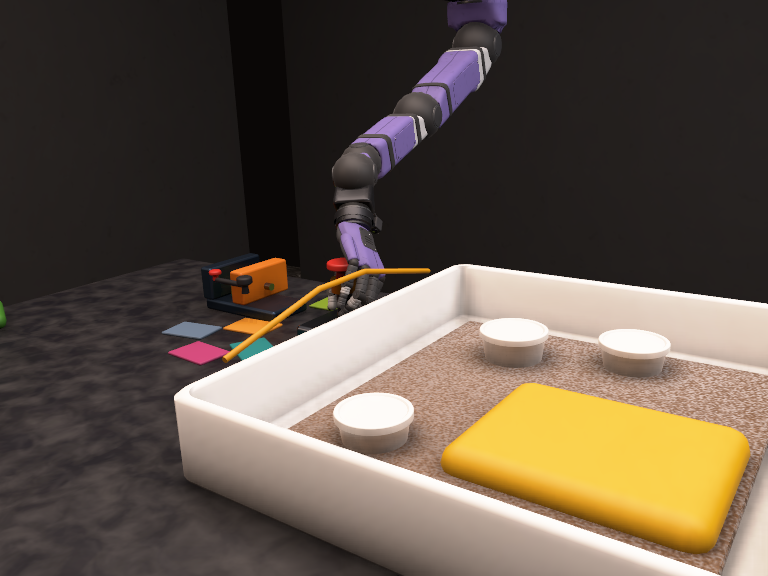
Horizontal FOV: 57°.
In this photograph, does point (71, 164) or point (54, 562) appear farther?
point (71, 164)

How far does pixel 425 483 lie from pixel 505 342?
41.0cm

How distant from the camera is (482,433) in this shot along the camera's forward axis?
28.37 inches

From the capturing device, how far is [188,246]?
3347 millimetres

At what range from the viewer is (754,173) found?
2.560 metres

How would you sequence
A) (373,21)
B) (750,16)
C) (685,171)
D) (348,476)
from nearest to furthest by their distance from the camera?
(348,476)
(750,16)
(685,171)
(373,21)

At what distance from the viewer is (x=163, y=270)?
163.2 centimetres

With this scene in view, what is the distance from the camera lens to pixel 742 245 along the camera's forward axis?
2644mm

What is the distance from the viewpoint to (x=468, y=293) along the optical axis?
119.6 centimetres

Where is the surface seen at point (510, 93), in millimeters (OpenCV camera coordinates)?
(547, -840, 3025)

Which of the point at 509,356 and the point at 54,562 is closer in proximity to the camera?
the point at 54,562

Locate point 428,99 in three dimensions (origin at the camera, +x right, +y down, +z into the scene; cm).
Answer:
(9.0, -38.0, 141.2)

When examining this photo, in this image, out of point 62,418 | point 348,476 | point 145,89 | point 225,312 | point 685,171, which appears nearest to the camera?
point 348,476

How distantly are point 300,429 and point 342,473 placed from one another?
209 millimetres

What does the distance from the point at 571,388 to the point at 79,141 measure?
253.9 centimetres

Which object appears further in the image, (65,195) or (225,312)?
(65,195)

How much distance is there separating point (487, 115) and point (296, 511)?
2.704 meters

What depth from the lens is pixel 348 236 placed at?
1113 millimetres

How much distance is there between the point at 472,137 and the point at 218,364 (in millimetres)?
2356

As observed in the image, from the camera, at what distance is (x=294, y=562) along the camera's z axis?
61.8 centimetres

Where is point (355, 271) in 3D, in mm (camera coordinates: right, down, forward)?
(-44, -26, 1083)

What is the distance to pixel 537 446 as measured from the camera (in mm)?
691

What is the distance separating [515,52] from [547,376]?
92.84 inches
